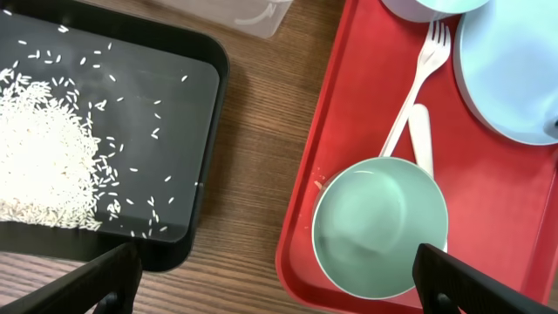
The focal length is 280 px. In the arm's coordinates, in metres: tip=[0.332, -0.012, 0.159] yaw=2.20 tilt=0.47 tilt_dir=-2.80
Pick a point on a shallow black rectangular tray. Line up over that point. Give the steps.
Shallow black rectangular tray: pixel (36, 240)
Where the gripper would land: (252, 191)
Offset right in the picture ≈ -0.171 m
Offset up in the picture ≈ -0.034 m
Picture right, in the arm's axes = (cos(yaw), sin(yaw)) = (cos(2.20), sin(2.20)) = (-0.589, 0.808)
Picture up, in the arm's axes = (-sin(yaw), cos(yaw)) = (-0.808, -0.589)
Move = offset right × picture right + offset up × picture up = -0.171 × (-0.589, 0.808) + (-0.034) × (-0.808, -0.589) = (0.128, -0.118) m
Goal = tip + move = (0.332, -0.012) + (0.128, -0.118) = (0.460, -0.130) m
Length of the move = √(0.128² + (-0.118)²) = 0.174 m
Lined up before the move (within 0.02 m)? 0.174 ≥ 0.02, so no
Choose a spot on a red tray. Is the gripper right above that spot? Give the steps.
Red tray: pixel (494, 173)
Where the gripper would land: (252, 191)
Offset right in the picture ≈ 0.259 m
Offset up in the picture ≈ 0.017 m
Picture right, in the arm's axes = (cos(yaw), sin(yaw)) = (cos(2.20), sin(2.20)) = (-0.589, 0.808)
Picture up, in the arm's axes = (-sin(yaw), cos(yaw)) = (-0.808, -0.589)
Move = offset right × picture right + offset up × picture up = 0.259 × (-0.589, 0.808) + 0.017 × (-0.808, -0.589) = (-0.166, 0.199) m
Goal = tip + move = (0.332, -0.012) + (-0.166, 0.199) = (0.166, 0.187) m
Length of the move = √((-0.166)² + 0.199²) = 0.259 m
Lined up (within 0.02 m)? 0.259 ≥ 0.02, so no
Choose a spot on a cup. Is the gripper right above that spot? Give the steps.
Cup: pixel (380, 213)
Where the gripper would land: (252, 191)
Offset right in the picture ≈ 0.125 m
Offset up in the picture ≈ -0.022 m
Picture right, in the arm's axes = (cos(yaw), sin(yaw)) = (cos(2.20), sin(2.20)) = (-0.589, 0.808)
Picture up, in the arm's axes = (-sin(yaw), cos(yaw)) = (-0.808, -0.589)
Move = offset right × picture right + offset up × picture up = 0.125 × (-0.589, 0.808) + (-0.022) × (-0.808, -0.589) = (-0.056, 0.114) m
Goal = tip + move = (0.332, -0.012) + (-0.056, 0.114) = (0.276, 0.102) m
Length of the move = √((-0.056)² + 0.114²) = 0.127 m
Lined up (within 0.02 m)? 0.127 ≥ 0.02, so no
